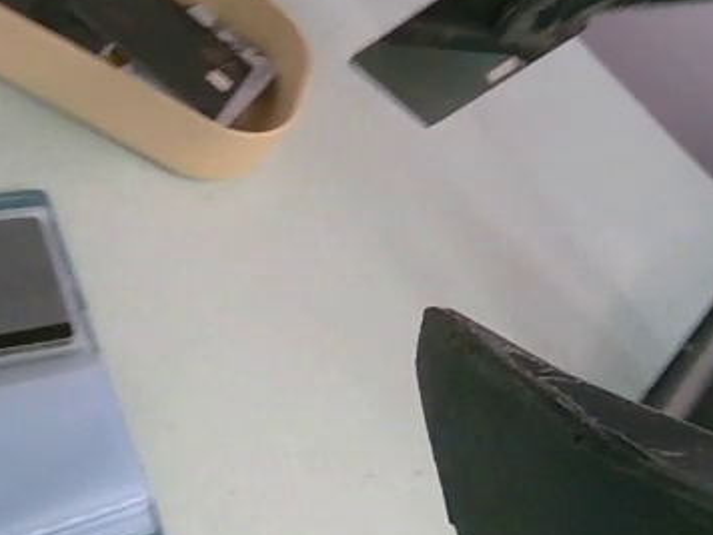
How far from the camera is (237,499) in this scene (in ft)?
1.083

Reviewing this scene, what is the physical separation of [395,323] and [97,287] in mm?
148

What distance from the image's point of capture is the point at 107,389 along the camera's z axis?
0.306 m

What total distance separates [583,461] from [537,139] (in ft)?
1.607

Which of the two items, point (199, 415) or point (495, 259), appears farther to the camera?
point (495, 259)

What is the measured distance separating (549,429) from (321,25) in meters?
0.438

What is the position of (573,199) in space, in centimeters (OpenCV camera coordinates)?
(12.7, -4.2, 55.6)

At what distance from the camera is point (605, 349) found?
499 millimetres

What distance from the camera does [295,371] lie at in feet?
1.232

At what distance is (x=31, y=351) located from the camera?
30.1 cm

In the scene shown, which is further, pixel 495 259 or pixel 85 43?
pixel 495 259

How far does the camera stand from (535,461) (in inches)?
4.34

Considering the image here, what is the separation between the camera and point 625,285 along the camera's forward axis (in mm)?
538

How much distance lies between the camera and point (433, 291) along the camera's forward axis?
448 mm

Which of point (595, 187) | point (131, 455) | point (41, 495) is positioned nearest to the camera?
point (41, 495)

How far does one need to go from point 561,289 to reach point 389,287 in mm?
119

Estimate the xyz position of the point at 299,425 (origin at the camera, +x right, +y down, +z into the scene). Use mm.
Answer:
(-25, 65, 363)

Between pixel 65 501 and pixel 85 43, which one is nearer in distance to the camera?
pixel 65 501

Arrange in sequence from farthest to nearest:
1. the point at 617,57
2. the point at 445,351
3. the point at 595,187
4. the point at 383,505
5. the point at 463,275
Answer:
the point at 617,57, the point at 595,187, the point at 463,275, the point at 383,505, the point at 445,351

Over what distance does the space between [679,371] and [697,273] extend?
0.090m

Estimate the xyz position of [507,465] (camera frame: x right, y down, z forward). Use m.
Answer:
(0.019, 0.026, 0.119)

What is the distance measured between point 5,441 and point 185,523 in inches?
2.94

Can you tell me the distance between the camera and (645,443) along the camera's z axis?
96 millimetres
